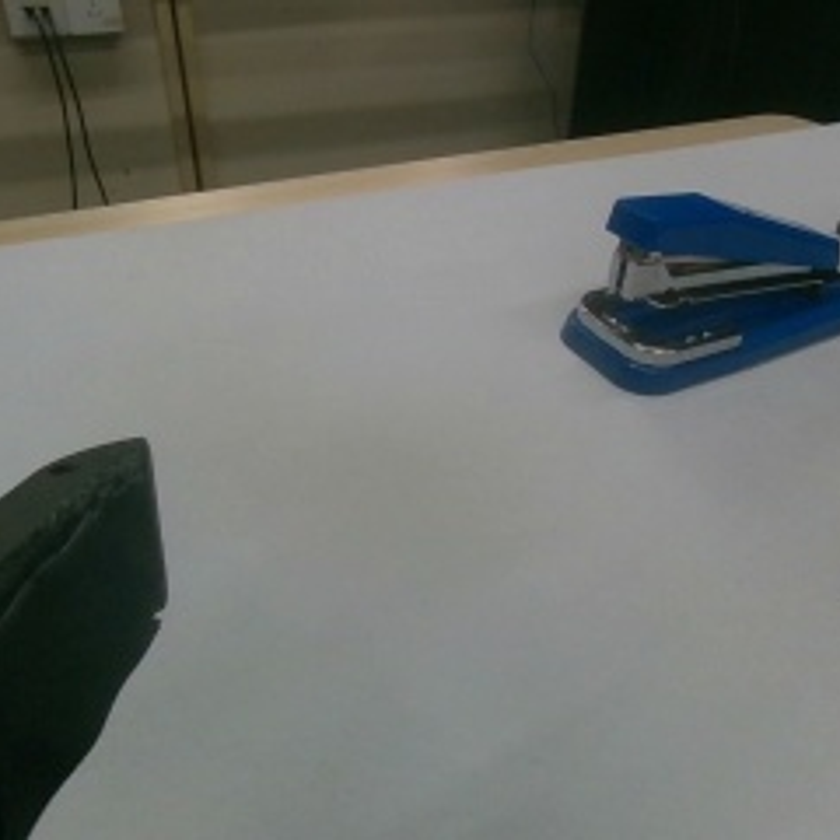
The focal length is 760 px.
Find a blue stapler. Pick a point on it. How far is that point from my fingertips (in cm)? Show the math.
Where the fingertips would meet: pixel (495, 470), depth ≈ 11.4 cm
Blue stapler: pixel (726, 288), depth ≈ 29.5 cm
Ahead = object depth - fingertip depth = 29.5 - 11.4 = 18.1 cm
Right of the fingertips ≈ 10.5 cm
Down from the fingertips ≈ -5.9 cm
Total distance = √(ahead² + right² + down²) = √(18.1² + 10.5² + (-5.9)²) = 21.7 cm
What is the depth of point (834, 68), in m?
1.03
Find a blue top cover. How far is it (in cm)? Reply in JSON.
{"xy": [680, 225], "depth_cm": 26.4}
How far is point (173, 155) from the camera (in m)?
1.42
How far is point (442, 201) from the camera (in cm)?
42.9
